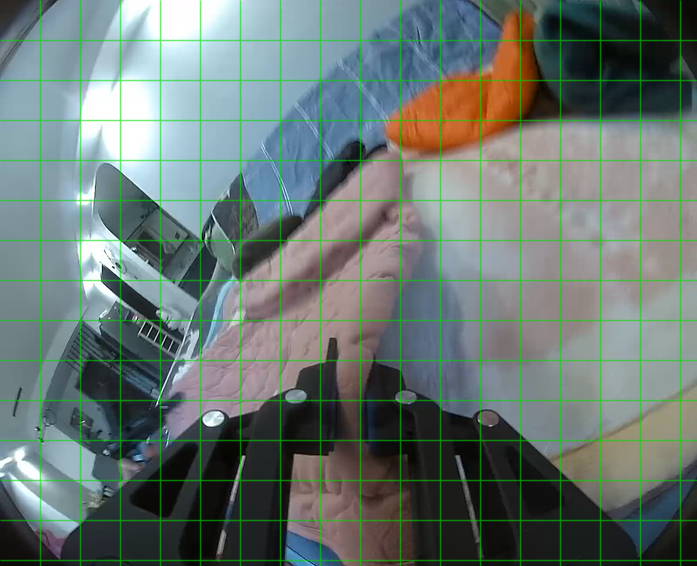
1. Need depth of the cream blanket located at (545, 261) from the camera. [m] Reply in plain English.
The cream blanket located at (545, 261) appears at a camera distance of 0.16 m.
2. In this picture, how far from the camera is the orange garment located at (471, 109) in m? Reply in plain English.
The range from the camera to the orange garment located at (471, 109) is 0.36 m.
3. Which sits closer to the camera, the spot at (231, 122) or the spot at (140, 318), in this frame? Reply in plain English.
Between the spot at (231, 122) and the spot at (140, 318), the one closer to the camera is the spot at (231, 122).
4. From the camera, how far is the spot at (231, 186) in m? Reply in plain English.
The spot at (231, 186) sits 1.55 m from the camera.
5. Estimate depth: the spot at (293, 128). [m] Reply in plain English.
The range from the camera to the spot at (293, 128) is 1.22 m.
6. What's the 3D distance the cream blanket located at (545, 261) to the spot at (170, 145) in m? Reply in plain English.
A straight line from the cream blanket located at (545, 261) to the spot at (170, 145) would be 2.20 m long.
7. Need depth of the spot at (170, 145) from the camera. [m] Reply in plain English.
The depth of the spot at (170, 145) is 1.49 m.
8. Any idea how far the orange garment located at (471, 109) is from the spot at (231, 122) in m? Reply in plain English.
The real-world distance between the orange garment located at (471, 109) and the spot at (231, 122) is approximately 1.50 m.
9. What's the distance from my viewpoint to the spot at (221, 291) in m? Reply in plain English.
Looking through the camera, the spot at (221, 291) is about 1.16 m away.
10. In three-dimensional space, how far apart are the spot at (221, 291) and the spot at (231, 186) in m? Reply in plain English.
A string stretched from the spot at (221, 291) to the spot at (231, 186) would measure 0.77 m.
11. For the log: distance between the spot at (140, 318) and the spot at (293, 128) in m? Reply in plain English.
The straight-line distance between the spot at (140, 318) and the spot at (293, 128) is 4.09 m.
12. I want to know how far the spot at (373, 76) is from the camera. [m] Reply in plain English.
From the viewpoint of this photo, the spot at (373, 76) is 0.94 m away.
